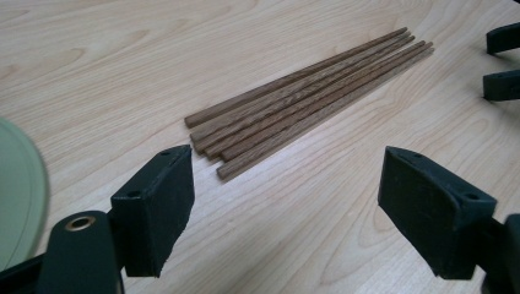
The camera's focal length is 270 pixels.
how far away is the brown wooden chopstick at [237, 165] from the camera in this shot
Estimated at 15.5 cm.
